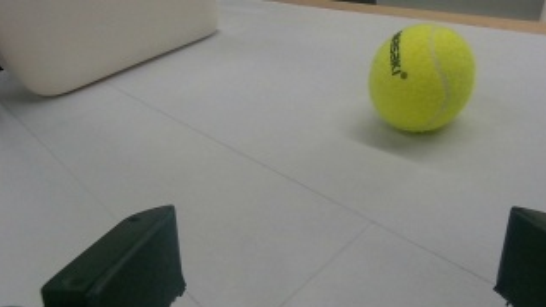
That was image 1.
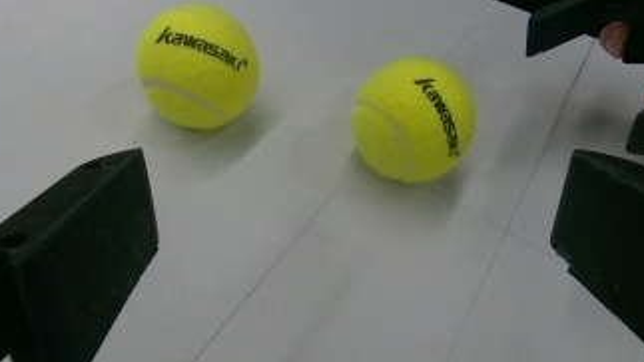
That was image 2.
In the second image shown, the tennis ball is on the left.
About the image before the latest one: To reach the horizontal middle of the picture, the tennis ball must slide left.
